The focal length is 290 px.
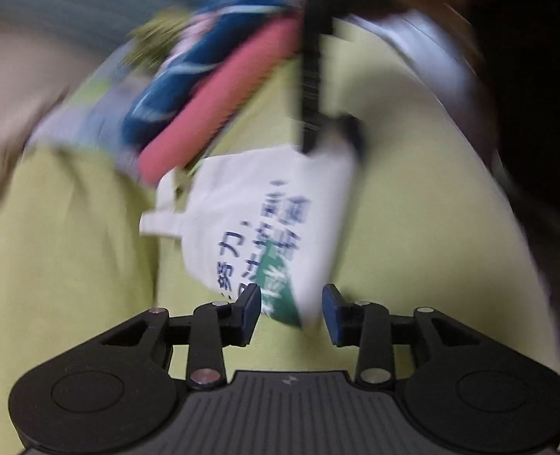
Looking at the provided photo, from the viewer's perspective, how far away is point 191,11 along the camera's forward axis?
755 mm

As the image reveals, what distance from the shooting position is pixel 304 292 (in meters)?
0.201

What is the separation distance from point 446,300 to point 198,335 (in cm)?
13.7

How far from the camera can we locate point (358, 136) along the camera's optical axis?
22.2 centimetres

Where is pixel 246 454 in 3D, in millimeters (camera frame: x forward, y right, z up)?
(39, -6, -40)

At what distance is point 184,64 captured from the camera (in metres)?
0.447

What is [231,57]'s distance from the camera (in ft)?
1.405

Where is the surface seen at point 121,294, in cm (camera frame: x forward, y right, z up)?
(46.5, -29.1, -12.3)

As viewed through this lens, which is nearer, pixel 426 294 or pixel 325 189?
pixel 426 294

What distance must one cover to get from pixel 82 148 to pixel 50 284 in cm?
31.7

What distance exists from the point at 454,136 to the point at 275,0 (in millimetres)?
349

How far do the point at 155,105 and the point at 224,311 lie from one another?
54.5 cm

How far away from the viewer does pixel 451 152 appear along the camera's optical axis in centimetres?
17.2

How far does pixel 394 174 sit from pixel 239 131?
339 mm

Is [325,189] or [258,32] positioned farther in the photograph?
[258,32]

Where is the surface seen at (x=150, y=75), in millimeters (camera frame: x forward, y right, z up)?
(769, -419, 483)

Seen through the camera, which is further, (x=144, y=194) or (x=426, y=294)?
(x=144, y=194)

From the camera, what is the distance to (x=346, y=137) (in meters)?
0.220

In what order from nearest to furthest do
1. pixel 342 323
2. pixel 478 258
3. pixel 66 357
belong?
pixel 66 357 < pixel 342 323 < pixel 478 258

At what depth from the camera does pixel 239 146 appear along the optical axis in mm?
449

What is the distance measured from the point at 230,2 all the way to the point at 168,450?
1.731 feet

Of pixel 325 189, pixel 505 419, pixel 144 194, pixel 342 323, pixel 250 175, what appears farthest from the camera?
pixel 144 194

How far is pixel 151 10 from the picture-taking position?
2.898ft
